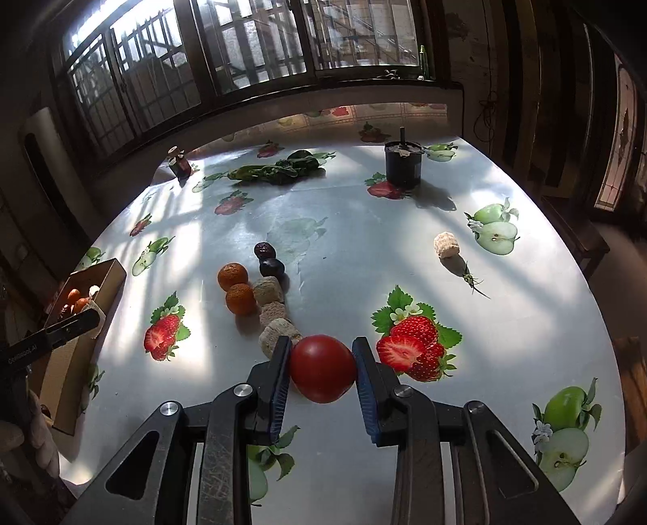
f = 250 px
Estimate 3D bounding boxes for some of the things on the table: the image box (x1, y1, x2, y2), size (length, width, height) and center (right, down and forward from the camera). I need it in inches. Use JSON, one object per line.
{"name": "orange fruit", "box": [226, 284, 256, 315], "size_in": [1.1, 1.0, 1.0], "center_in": [-3.1, 1.5, 9.1]}

